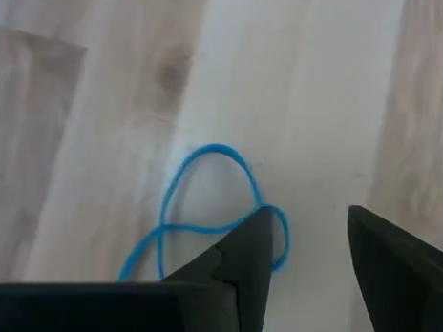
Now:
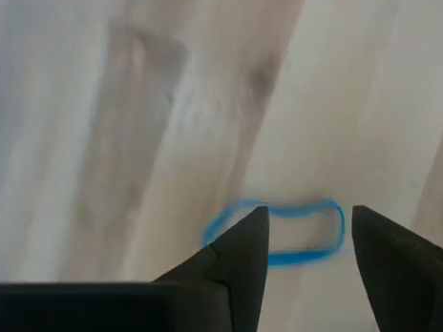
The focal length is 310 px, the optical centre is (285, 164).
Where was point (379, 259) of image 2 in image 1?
on the gripper
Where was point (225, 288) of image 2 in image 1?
on the gripper
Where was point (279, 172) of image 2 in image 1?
[202, 176]
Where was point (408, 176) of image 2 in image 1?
[353, 166]
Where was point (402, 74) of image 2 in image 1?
[329, 56]
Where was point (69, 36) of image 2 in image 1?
out of view
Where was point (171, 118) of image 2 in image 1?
[68, 127]
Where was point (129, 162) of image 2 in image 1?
[15, 184]
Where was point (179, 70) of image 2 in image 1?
[75, 72]
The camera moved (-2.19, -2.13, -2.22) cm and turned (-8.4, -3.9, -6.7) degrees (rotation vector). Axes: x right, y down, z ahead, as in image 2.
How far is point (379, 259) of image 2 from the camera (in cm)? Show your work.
Match in image 1: it moves with the camera, so can't triangulate
Depth by eye ~ 8.3 cm
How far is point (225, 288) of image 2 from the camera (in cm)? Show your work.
Match in image 1: it moves with the camera, so can't triangulate
Depth by eye ~ 5.5 cm
